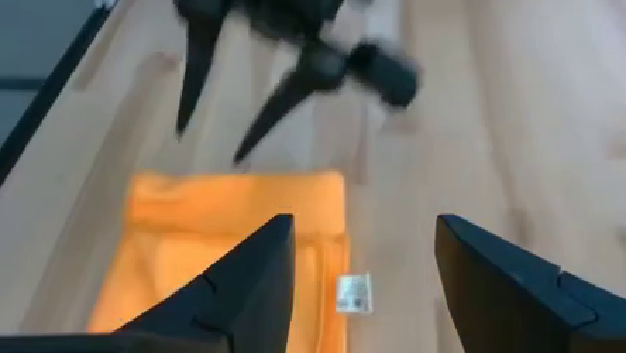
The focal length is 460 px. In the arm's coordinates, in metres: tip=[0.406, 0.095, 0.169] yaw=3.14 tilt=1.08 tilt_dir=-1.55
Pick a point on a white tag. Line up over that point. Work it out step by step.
White tag: at (356, 291)
Where the gripper would land: below the picture
Error right in the picture ≈ -0.004 m
Error up in the picture ≈ 0.064 m
Picture right, in the arm's axes = (cos(yaw), sin(yaw)) = (cos(3.14), sin(3.14)) = (-1.000, 0.002)
Picture up, in the arm's axes = (-sin(yaw), cos(yaw)) = (-0.002, -1.000)
Move = error right * picture right + error up * picture up = -0.004 * (-1.000, 0.002) + 0.064 * (-0.002, -1.000) = (0.004, -0.064) m
Goal = tip + move = (0.406, 0.095) + (0.004, -0.064) = (0.410, 0.031) m
Distance to move = sqrt(0.004^2 + (-0.064)^2) = 0.064 m
Lined up before moving (within 0.02 m)? 0.064 >= 0.02, so no
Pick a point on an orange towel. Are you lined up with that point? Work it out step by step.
Orange towel: at (192, 215)
Where the gripper would land: below the picture
Error right in the picture ≈ -0.111 m
Error up in the picture ≈ 0.114 m
Picture right, in the arm's axes = (cos(yaw), sin(yaw)) = (cos(3.14), sin(3.14)) = (-1.000, 0.002)
Picture up, in the arm's axes = (-sin(yaw), cos(yaw)) = (-0.002, -1.000)
Move = error right * picture right + error up * picture up = -0.111 * (-1.000, 0.002) + 0.114 * (-0.002, -1.000) = (0.111, -0.114) m
Goal = tip + move = (0.406, 0.095) + (0.111, -0.114) = (0.517, -0.019) m
Distance to move = sqrt(0.111^2 + (-0.114)^2) = 0.159 m
Lined up (within 0.02 m)? 0.159 >= 0.02, so no
